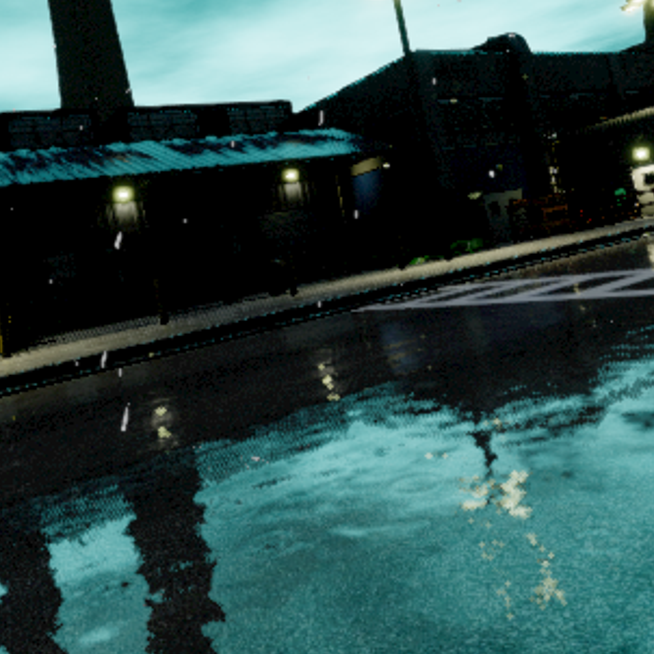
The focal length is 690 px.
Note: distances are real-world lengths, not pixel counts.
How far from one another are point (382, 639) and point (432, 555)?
601 millimetres

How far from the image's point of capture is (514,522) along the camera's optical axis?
324 cm

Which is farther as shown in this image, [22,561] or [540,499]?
[22,561]

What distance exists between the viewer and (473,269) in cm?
1727

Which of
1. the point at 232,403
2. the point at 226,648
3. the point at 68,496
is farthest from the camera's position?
the point at 232,403

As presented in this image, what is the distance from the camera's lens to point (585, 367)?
5.86 m

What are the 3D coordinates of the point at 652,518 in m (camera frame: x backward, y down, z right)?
(-3.04, 0.74, 1.32)

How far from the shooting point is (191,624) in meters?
2.88

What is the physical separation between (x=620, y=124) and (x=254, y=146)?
18.2 m

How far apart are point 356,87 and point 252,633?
37.4 m

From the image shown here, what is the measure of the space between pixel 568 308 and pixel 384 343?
96.7 inches

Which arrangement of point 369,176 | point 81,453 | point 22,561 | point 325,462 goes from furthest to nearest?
point 369,176, point 81,453, point 325,462, point 22,561

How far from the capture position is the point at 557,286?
12.0m

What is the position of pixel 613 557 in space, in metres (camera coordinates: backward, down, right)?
(-2.80, 0.82, 1.06)

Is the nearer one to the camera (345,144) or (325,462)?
(325,462)

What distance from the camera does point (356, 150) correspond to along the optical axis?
1294 inches

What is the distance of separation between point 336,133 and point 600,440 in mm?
35500

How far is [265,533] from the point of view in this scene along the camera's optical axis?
3641 mm

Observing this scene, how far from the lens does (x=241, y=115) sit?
39207mm

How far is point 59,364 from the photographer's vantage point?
11.9 meters

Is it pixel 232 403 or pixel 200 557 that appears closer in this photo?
pixel 200 557

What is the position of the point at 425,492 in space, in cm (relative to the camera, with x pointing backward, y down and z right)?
(-379, 81, 50)

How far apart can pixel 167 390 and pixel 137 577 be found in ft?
17.6
